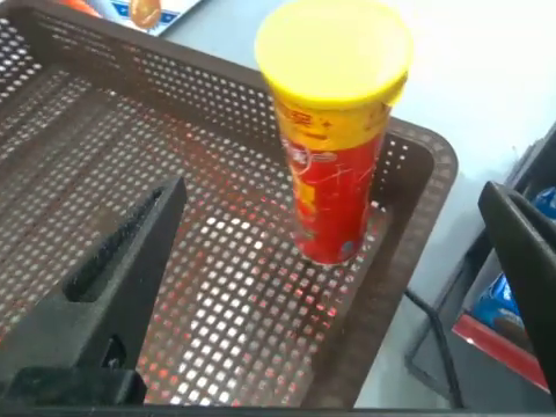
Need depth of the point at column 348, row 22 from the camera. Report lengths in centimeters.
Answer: About 16.1 centimeters
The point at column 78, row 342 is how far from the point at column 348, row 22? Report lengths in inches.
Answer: About 6.0 inches
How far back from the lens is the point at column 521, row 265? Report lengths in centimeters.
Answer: About 9.7 centimeters
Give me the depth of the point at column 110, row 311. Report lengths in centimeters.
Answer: About 8.0 centimeters
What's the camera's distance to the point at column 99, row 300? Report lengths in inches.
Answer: About 3.2 inches
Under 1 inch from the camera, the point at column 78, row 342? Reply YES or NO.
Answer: NO
